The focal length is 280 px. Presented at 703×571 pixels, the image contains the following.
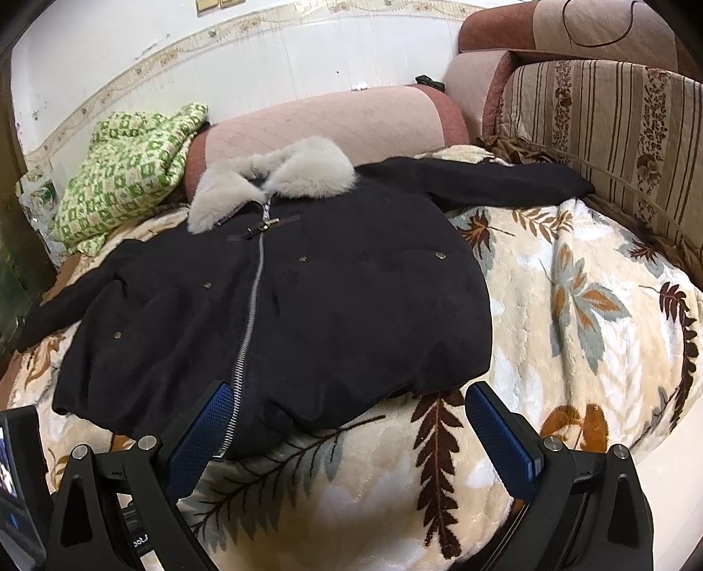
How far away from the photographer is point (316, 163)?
1.570ft

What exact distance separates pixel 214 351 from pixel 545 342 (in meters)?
0.291

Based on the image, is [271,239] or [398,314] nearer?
[398,314]

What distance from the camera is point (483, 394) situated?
9.4 centimetres

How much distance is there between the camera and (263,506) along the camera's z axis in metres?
0.136

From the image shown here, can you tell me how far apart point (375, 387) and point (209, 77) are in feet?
3.396

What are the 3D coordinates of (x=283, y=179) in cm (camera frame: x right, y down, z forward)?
(-12.1, -19.2, 47.1)

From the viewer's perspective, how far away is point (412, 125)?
640 millimetres

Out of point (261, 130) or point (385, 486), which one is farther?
point (261, 130)

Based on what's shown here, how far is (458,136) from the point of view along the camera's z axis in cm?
67.0

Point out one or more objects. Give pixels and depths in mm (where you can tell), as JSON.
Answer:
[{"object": "striped sofa cushion", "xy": [619, 137]}, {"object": "small lit screen", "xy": [1, 460]}, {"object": "grey fur collar", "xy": [272, 182], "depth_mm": 480}, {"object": "silver zipper", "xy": [251, 306], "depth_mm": 275}, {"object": "leaf-print blanket", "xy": [583, 306], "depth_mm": 214}, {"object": "pink bolster", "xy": [336, 117], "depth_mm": 622}]

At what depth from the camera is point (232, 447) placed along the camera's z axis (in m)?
0.150

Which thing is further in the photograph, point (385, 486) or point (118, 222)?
point (118, 222)

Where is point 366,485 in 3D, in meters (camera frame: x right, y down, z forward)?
(0.010, 0.127, 0.145)

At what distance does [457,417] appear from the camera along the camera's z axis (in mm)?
171

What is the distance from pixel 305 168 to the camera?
472mm

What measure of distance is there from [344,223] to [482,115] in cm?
62.3

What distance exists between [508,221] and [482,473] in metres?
0.335
